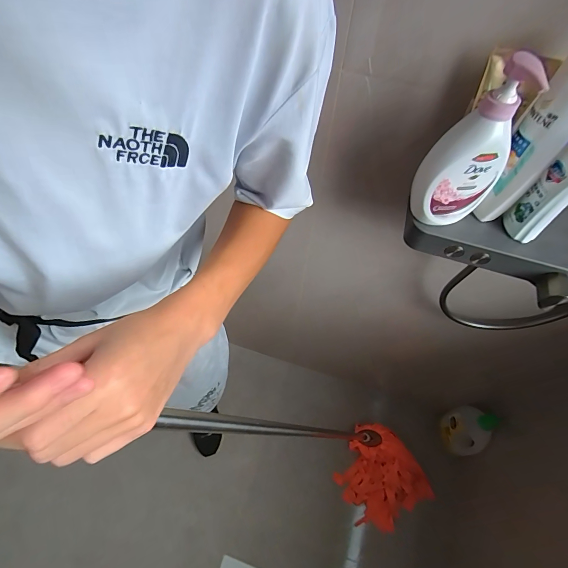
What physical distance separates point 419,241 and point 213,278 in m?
0.33

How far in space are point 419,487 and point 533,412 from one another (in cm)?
45.8

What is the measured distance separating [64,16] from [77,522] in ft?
4.71

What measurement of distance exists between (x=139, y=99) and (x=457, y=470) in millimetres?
1486

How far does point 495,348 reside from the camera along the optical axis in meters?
1.20

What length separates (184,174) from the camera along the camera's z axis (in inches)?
10.80

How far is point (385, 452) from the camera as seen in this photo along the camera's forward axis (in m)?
1.19

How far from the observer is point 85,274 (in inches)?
12.04

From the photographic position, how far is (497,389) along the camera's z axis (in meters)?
1.18

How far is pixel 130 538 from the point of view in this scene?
3.621ft

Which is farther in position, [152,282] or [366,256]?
[366,256]

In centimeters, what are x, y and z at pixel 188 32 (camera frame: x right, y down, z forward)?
(-5.6, -14.7, 19.9)

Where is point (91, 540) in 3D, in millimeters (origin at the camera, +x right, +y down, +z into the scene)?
(-633, 843, 1080)

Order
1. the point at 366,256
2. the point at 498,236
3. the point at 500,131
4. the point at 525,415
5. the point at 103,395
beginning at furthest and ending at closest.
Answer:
1. the point at 525,415
2. the point at 366,256
3. the point at 498,236
4. the point at 500,131
5. the point at 103,395

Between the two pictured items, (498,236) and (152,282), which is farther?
(498,236)

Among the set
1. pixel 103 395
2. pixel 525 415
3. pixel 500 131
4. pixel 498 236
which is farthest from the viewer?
pixel 525 415

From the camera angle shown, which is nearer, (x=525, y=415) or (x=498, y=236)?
(x=498, y=236)

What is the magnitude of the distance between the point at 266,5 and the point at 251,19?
0.01 metres

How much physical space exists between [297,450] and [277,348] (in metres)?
0.41

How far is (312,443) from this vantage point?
4.316ft

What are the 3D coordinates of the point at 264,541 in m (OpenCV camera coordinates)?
(-0.067, 0.883, 1.126)

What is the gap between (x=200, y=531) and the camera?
44.43 inches

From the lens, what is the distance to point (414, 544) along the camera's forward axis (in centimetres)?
124.5
